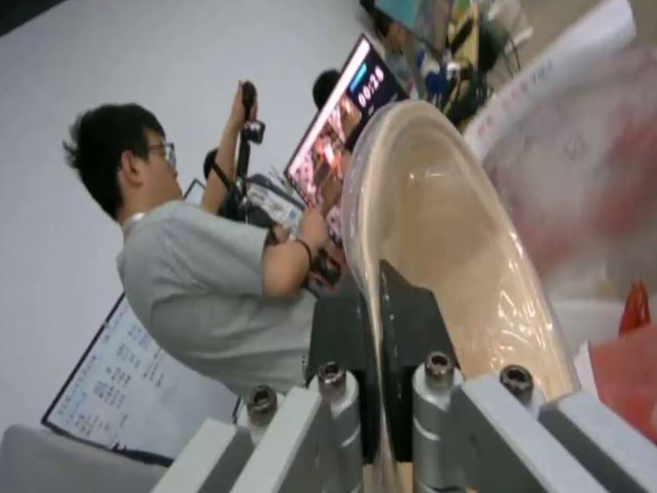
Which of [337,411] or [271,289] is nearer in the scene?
[337,411]

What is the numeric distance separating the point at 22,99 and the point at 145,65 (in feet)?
2.888

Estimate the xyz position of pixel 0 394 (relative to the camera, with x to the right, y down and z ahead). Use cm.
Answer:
(-175.2, 59.1, 195.4)

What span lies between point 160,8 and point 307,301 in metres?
3.272

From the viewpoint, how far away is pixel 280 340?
88.6 centimetres

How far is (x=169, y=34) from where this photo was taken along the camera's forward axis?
3289mm

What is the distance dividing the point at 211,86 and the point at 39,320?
1.941 m

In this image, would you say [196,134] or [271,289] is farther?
[196,134]

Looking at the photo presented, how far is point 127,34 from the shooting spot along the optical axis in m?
3.094

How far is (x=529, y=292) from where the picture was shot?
20.0cm

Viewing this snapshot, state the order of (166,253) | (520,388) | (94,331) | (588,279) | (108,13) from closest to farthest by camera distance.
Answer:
(520,388) < (588,279) < (166,253) < (94,331) < (108,13)

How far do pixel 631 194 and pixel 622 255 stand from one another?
0.060 meters

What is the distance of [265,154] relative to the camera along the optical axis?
3.286 m

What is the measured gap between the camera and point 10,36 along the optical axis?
2.624m

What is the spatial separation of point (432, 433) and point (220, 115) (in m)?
3.417

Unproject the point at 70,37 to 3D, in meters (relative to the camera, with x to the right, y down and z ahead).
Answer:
(-1.980, -1.202, 2.839)

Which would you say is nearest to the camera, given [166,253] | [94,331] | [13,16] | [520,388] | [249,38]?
[520,388]

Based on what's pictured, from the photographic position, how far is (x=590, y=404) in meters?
0.077

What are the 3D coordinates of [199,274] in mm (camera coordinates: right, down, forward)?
(-282, 47, 803)

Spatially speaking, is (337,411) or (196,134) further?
(196,134)

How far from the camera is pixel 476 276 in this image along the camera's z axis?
0.205m

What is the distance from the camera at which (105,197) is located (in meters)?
0.920

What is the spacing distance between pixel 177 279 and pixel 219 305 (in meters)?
0.099
